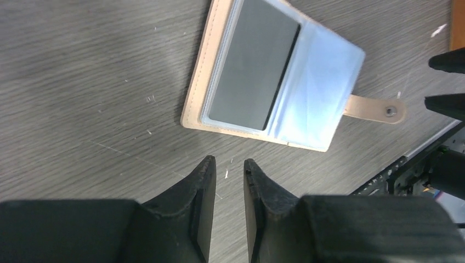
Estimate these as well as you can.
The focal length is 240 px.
Is the beige cover located at (363, 108) to the left of the robot's fingers? Answer: nope
In this photo, which way must the beige cover located at (363, 108) travel vertically to reach the dark grey rectangle: up or down? Answer: up
Is rightward gripper motion going to take it away from the dark grey rectangle? Answer: nope
